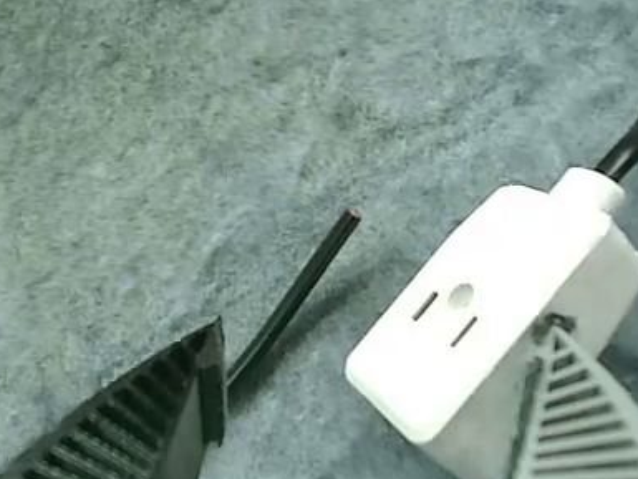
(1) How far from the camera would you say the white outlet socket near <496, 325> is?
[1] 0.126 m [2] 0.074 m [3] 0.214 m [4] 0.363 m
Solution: [1]
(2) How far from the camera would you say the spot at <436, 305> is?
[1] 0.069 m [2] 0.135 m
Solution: [2]
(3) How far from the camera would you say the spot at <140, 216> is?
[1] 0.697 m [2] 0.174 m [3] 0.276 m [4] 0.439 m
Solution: [2]
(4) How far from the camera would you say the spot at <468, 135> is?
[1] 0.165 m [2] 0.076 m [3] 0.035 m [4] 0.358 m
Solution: [1]
